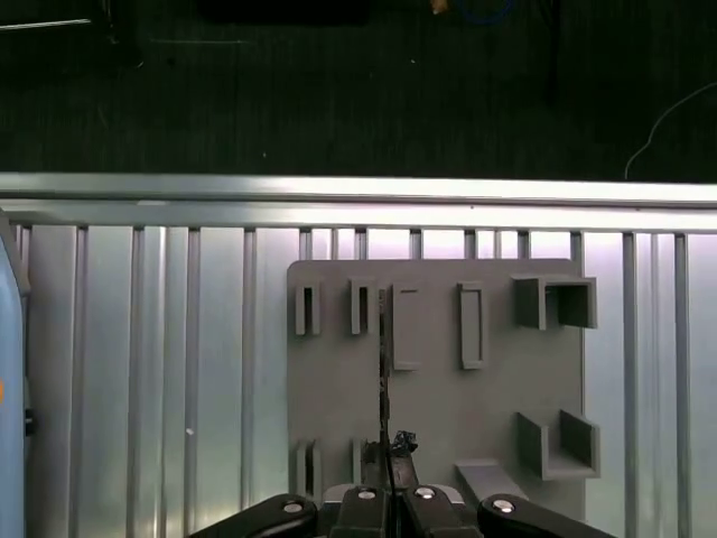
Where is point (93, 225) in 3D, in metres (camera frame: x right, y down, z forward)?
(-0.187, -0.035, 0.313)

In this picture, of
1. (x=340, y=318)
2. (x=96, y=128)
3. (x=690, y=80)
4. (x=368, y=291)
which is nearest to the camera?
(x=368, y=291)

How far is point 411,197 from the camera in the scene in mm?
321

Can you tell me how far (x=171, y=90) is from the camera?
1.12 meters

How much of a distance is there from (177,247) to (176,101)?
972mm

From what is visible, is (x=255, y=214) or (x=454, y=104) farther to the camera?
(x=454, y=104)

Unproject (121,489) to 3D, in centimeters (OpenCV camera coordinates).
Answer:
(-16.5, 15.0, 30.8)

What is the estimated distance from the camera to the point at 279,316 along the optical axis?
31.4 centimetres

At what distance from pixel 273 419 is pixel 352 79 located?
1.03 metres

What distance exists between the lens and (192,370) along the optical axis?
313mm

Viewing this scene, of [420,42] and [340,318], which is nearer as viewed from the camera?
[340,318]

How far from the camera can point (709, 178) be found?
1196 millimetres

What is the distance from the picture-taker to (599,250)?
0.33 meters

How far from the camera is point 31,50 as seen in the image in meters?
1.11

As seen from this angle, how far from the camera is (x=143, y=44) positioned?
112.4 centimetres

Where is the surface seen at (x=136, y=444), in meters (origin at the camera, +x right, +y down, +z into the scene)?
(-0.156, 0.119, 0.310)

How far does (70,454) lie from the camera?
30.7 cm

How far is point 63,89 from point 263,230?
1.14 meters

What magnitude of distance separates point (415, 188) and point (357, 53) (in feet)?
3.21

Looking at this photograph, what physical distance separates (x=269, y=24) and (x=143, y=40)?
32.3 centimetres

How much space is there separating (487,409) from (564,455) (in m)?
0.06

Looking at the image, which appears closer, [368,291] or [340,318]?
[368,291]

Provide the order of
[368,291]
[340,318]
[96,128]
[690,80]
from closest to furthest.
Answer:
[368,291] < [340,318] < [96,128] < [690,80]
